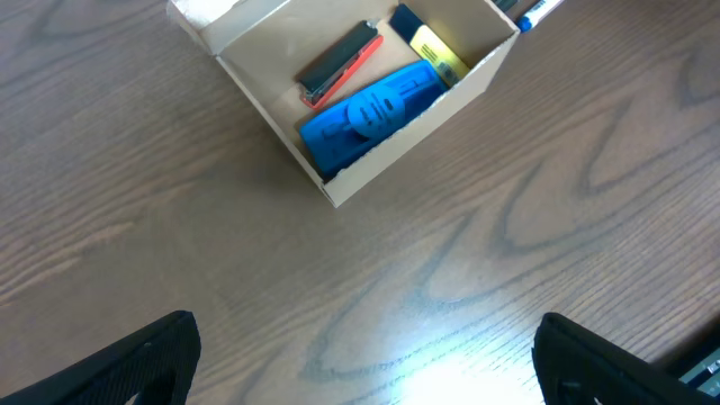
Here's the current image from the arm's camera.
Query: In the gripper frame, how far must I translate up or down so I'm aligned with the yellow highlighter?
a: 0.065 meters down b: 0.065 meters up
Result: b: 0.065 meters up
Query: how far forward must the claw go to be level with the cardboard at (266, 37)
a: 0.365 meters b: 0.260 meters
Result: b: 0.260 meters
Query: do i go right to grab the yellow highlighter?
a: Yes b: No
Result: a: Yes
Query: In the tool frame, what's the up-or-down component of the offset to the cardboard from the tool axis?
a: 0.063 meters up b: 0.063 meters down
Result: a: 0.063 meters up
Query: Before grasping the cardboard, does the gripper need to go left?
a: Yes b: No
Result: a: Yes
Query: 0.6 meters forward along the gripper axis — would that still leave it short of the yellow highlighter?
a: No b: Yes
Result: a: No
